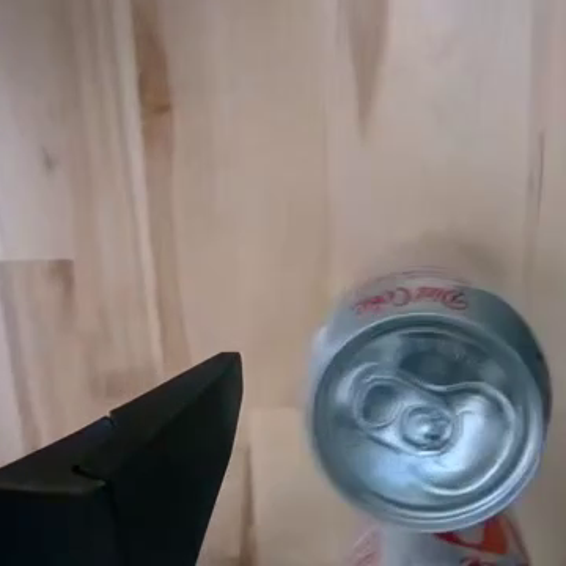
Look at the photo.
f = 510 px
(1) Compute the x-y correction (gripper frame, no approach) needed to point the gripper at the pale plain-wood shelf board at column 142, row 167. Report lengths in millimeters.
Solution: 111mm left and 26mm up
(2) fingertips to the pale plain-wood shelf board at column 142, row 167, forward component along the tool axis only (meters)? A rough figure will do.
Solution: 0.15m
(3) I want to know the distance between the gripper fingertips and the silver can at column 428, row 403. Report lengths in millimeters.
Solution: 23mm
